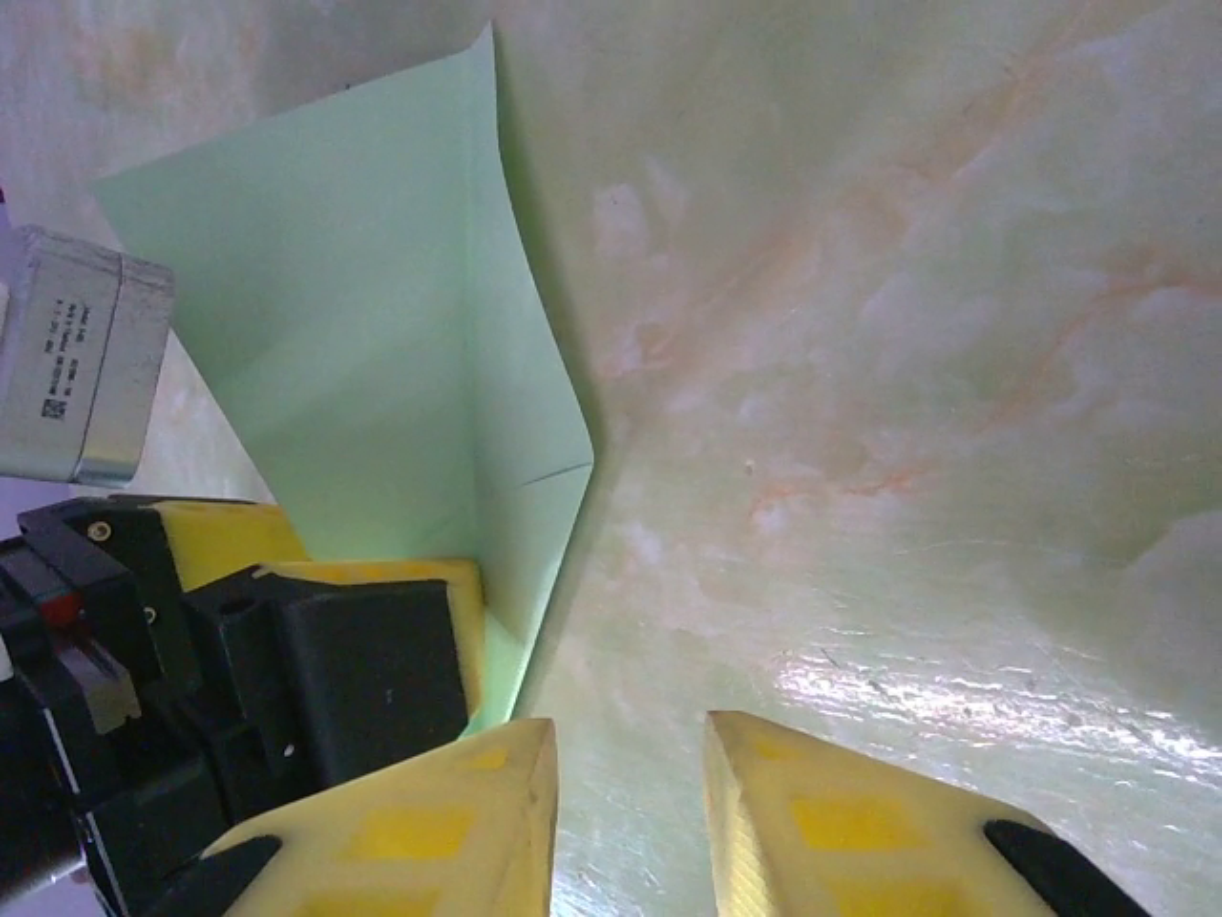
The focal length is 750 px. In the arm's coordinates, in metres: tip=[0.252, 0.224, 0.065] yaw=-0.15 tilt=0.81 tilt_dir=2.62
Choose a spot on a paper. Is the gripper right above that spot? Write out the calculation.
Paper: at (363, 323)
Going straight down, the gripper lands at: (840, 625)
Gap right in the picture ≈ -0.126 m
Gap up in the picture ≈ 0.056 m
Picture right, in the arm's axes = (cos(yaw), sin(yaw)) = (cos(-0.15), sin(-0.15)) = (0.989, -0.149)
Picture up, in the arm's axes = (-sin(yaw), cos(yaw)) = (0.149, 0.989)
Move = gap right * picture right + gap up * picture up = -0.126 * (0.989, -0.149) + 0.056 * (0.149, 0.989) = (-0.116, 0.074) m
Goal = tip + move = (0.252, 0.224) + (-0.116, 0.074) = (0.136, 0.298) m
Distance to move = sqrt((-0.116)^2 + 0.074^2) = 0.138 m
Lined up (within 0.02 m)? 0.138 >= 0.02, so no
